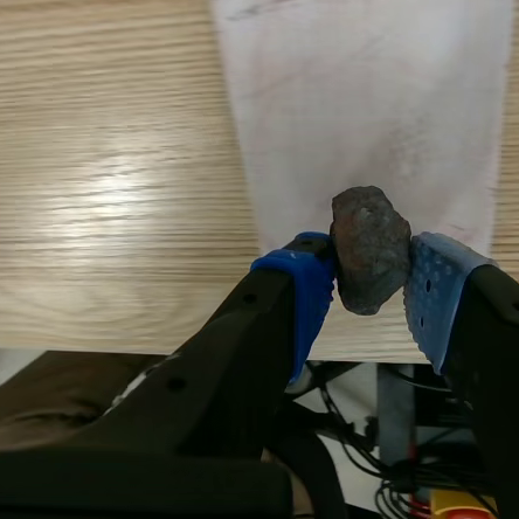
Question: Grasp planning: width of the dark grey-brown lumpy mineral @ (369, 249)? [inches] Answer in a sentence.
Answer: The dark grey-brown lumpy mineral @ (369, 249) has a width of 0.8 in.

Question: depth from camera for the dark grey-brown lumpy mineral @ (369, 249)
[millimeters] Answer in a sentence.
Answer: The dark grey-brown lumpy mineral @ (369, 249) sits 128 mm from the camera.

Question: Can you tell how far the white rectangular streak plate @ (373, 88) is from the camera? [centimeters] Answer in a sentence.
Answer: Seen from the camera, the white rectangular streak plate @ (373, 88) lies at a depth of 10.4 cm.

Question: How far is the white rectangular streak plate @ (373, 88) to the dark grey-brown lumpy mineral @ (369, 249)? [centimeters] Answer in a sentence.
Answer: A string stretched from the white rectangular streak plate @ (373, 88) to the dark grey-brown lumpy mineral @ (369, 249) would measure 4.4 cm.

